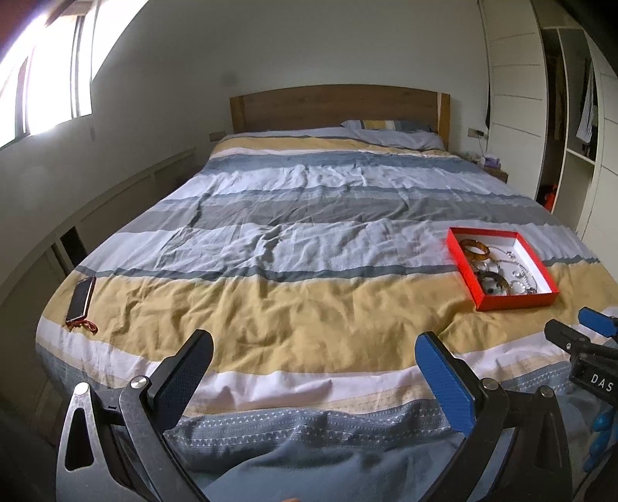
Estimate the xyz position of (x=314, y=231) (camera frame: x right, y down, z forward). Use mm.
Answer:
(0, -69, 520)

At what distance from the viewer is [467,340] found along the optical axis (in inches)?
10.33

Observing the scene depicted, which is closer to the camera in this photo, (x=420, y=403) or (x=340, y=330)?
(x=420, y=403)

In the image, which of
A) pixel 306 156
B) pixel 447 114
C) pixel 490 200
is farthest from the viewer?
pixel 447 114

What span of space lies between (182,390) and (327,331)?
233 millimetres

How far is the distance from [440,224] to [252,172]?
2.758 ft

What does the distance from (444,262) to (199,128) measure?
89.07 inches

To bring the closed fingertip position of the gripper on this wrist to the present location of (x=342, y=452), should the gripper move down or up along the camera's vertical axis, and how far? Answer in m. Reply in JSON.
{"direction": "down", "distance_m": 0.136}

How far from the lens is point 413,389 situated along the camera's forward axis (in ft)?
0.68

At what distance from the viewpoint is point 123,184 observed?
1090 millimetres

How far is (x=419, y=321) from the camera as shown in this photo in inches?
11.22

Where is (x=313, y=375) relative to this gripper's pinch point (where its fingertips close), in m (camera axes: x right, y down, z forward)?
(-0.001, 0.092, 0.117)

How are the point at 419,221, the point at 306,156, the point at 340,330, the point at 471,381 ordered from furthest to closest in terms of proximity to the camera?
the point at 306,156 → the point at 419,221 → the point at 340,330 → the point at 471,381

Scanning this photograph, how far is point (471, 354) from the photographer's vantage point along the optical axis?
246mm

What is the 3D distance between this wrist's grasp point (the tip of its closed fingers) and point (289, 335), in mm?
186

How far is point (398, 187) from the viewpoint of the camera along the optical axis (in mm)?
754

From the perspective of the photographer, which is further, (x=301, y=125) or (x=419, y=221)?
(x=301, y=125)

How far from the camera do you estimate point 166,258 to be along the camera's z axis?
0.46 meters

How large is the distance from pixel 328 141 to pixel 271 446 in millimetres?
1574

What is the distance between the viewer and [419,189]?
0.73 metres

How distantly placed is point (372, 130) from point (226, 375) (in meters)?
1.76

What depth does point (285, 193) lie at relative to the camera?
0.73m

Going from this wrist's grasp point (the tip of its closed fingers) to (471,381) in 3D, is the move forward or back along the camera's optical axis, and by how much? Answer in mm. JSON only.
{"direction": "back", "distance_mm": 67}

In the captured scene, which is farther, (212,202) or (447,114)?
(447,114)

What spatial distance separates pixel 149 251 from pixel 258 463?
533 mm

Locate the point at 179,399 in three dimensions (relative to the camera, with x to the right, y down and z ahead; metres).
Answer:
(-0.051, 0.051, 0.068)

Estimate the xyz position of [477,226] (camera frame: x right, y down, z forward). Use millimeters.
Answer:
(421, -96, 502)
